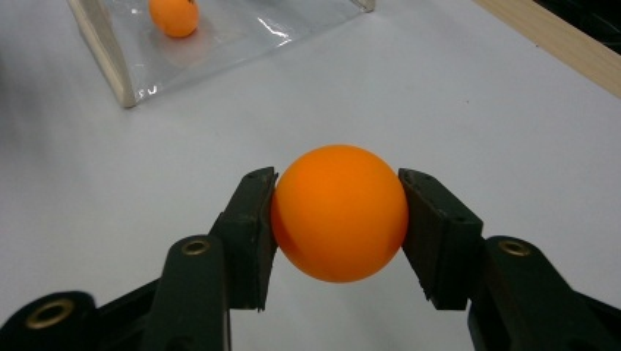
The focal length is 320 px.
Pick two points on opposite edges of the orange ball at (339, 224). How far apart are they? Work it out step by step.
Real size ≈ 3.4 cm
Edge pixels: (339, 145), (339, 281)
Size in pixels = 281 - 145 = 136 px
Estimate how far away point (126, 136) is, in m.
0.232
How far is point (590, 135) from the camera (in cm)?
24.7
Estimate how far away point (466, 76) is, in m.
0.274
